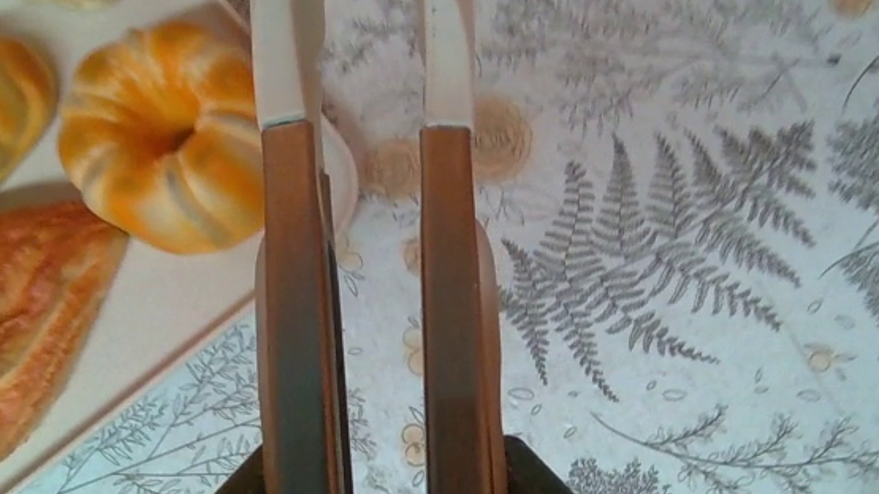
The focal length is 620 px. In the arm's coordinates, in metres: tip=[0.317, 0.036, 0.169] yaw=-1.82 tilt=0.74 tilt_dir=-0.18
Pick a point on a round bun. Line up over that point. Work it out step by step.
Round bun: pixel (168, 130)
Where the gripper would land: (409, 444)
Gap right in the image: about -0.093 m
Gap up in the image: about 0.123 m
Image right, in the arm's axes = (cos(yaw), sin(yaw)) = (cos(-1.82), sin(-1.82)) = (-0.247, -0.969)
Image up, in the arm's axes = (-sin(yaw), cos(yaw)) = (0.969, -0.247)
Move = gap right * image right + gap up * image up = -0.093 * (-0.247, -0.969) + 0.123 * (0.969, -0.247) = (0.142, 0.060) m
Goal = tip + move = (0.317, 0.036) + (0.142, 0.060) = (0.459, 0.096) m
Distance to move = sqrt(0.142^2 + 0.060^2) = 0.154 m
Lined up before moving (within 0.02 m)? 0.154 >= 0.02, so no
